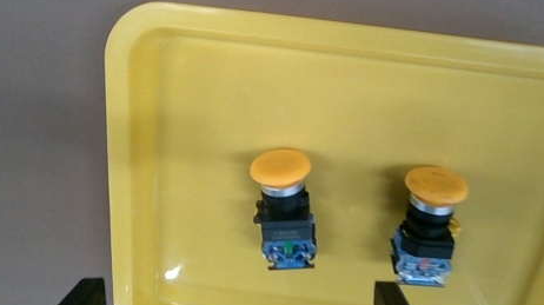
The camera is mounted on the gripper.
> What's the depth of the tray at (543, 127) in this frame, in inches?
Around 11.6 in
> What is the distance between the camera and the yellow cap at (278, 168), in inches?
Around 11.7 in
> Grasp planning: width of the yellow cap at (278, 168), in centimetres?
Around 3.8 cm
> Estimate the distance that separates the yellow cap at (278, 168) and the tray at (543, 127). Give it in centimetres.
Around 17.5 cm
